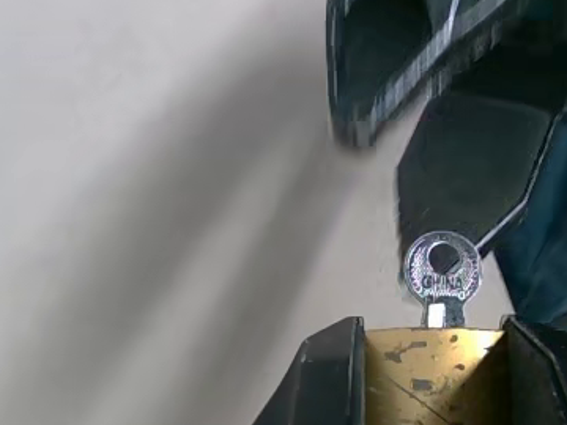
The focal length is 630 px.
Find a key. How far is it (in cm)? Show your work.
Pixel: (441, 293)
Endpoints: (405, 279), (481, 279)
Span in the image = 481 - 405 = 76 px
Physical span ~ 1.3 cm
Depth = focal length * physical span / span in the image = 630 * 1.3 / 76 = 10.8 cm
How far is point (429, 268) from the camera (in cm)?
10.6
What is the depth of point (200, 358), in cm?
20.1
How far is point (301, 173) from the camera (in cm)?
26.7
